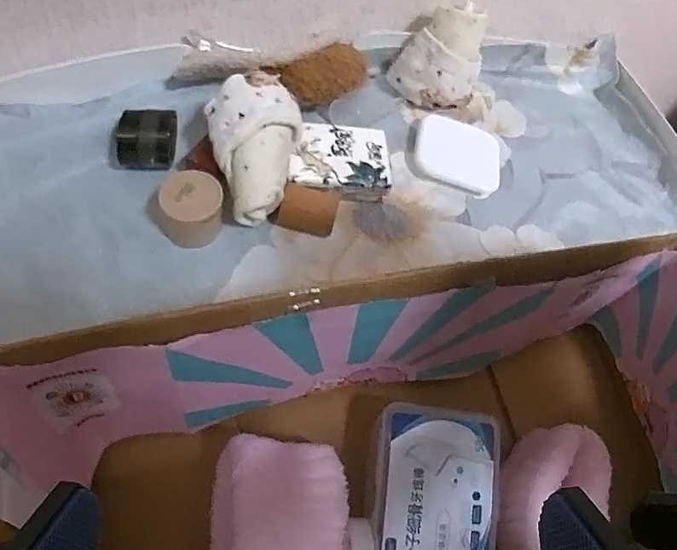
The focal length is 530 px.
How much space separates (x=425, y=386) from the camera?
26.6 centimetres

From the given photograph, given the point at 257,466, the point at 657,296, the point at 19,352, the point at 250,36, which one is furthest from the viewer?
the point at 250,36

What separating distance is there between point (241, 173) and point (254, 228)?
3.3 cm

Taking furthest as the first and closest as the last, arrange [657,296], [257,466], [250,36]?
[250,36], [657,296], [257,466]

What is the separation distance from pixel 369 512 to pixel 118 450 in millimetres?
119

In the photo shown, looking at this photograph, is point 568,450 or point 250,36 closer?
point 568,450

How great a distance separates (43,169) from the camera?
0.277 m

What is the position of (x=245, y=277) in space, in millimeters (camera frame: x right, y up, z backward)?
(-49, -1, -275)

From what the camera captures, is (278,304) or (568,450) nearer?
(278,304)

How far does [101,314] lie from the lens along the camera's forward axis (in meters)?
0.248

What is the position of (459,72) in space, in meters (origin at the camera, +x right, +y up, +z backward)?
(0.083, 0.143, -0.340)

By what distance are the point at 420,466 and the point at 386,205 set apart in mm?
159

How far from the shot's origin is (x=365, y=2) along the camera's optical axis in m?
0.315

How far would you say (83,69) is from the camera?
0.936 feet

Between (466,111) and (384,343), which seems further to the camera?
(466,111)

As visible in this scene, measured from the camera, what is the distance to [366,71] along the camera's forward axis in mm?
330

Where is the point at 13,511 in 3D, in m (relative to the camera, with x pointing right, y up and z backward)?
(-0.101, -0.069, -0.127)

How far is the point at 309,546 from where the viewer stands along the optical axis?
0.185 m

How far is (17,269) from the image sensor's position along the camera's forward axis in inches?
9.74

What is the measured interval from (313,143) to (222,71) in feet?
0.279

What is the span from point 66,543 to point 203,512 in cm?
14.0

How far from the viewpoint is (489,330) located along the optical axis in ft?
0.785

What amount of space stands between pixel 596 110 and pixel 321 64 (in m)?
0.263
